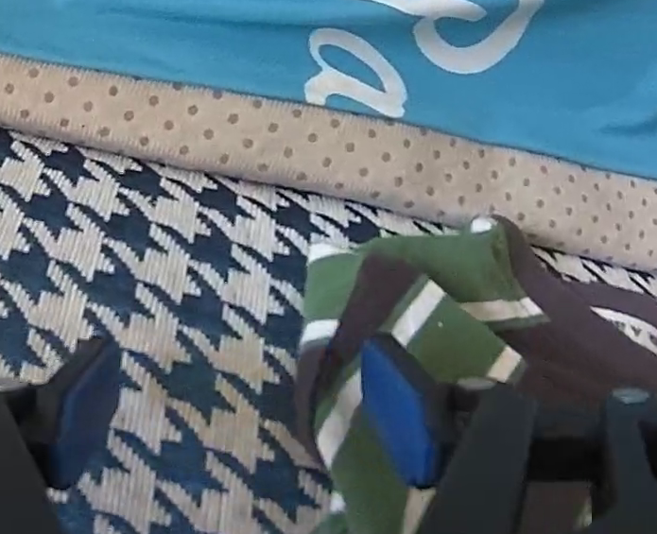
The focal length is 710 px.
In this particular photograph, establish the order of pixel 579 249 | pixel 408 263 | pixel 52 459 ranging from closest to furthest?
1. pixel 52 459
2. pixel 408 263
3. pixel 579 249

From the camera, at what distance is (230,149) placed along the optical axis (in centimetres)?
22.3

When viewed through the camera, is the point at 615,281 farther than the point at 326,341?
Yes

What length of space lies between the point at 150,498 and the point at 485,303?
113 millimetres

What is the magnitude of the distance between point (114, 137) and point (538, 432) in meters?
0.165

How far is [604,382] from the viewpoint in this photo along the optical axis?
0.215 meters

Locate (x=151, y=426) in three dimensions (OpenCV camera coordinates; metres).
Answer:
(-0.044, 0.041, 0.172)

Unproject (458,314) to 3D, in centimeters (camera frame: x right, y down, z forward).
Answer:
(3.5, 1.3, 19.0)

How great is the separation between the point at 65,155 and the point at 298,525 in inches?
5.22

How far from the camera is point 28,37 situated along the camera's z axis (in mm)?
198

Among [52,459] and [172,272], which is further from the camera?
[172,272]

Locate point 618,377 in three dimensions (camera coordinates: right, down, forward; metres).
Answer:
(0.096, 0.038, 0.219)

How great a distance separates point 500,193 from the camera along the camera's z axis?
25.5 cm

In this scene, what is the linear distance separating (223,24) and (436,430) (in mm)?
165

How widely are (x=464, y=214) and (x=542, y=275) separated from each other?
0.036m

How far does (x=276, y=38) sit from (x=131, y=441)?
136mm

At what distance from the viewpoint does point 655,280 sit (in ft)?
0.917

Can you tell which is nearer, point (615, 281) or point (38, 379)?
point (38, 379)

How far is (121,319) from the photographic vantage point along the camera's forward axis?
0.603 ft

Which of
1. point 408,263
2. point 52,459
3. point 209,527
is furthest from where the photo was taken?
point 408,263

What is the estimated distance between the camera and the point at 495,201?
10.00 inches

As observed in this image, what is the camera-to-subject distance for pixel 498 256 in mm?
225

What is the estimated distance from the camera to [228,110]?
221 millimetres
